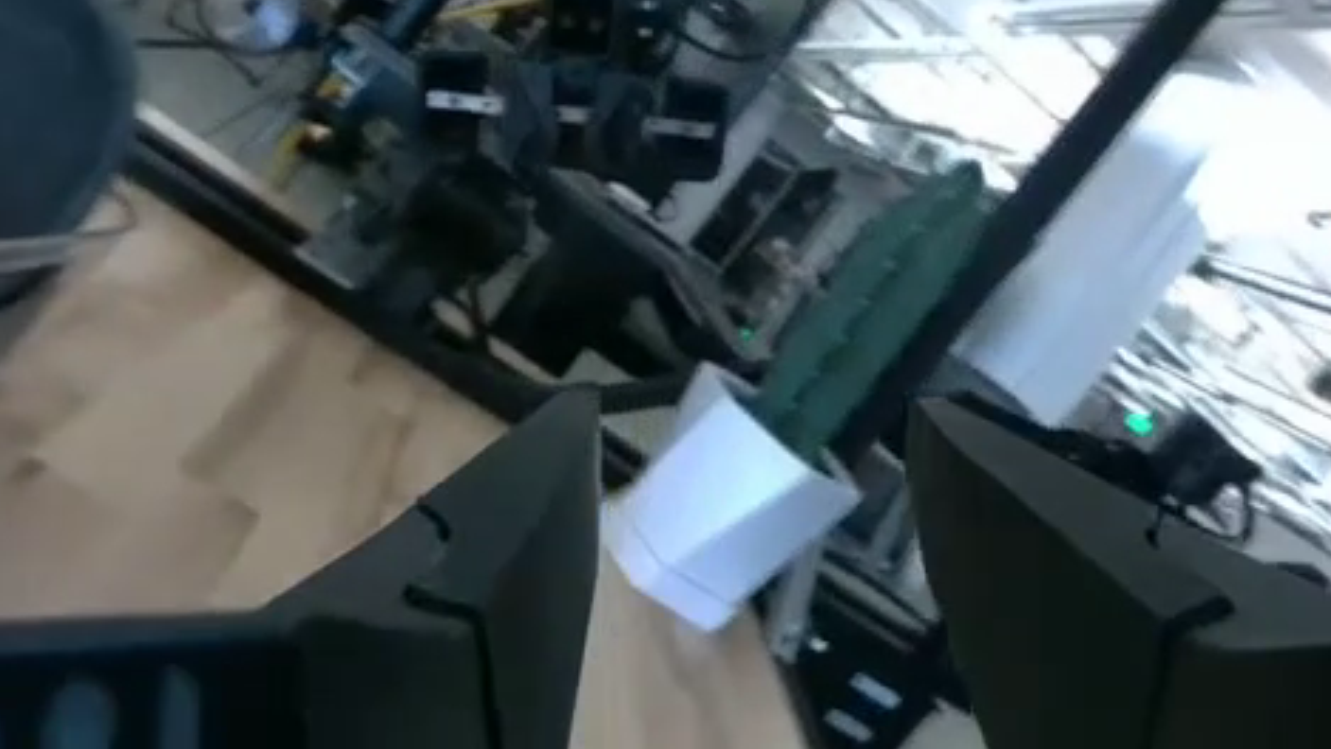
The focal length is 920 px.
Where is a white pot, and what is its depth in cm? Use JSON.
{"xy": [727, 506], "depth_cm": 59.5}
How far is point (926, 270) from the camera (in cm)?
63.0
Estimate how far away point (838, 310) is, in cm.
62.6
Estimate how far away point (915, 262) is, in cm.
62.5
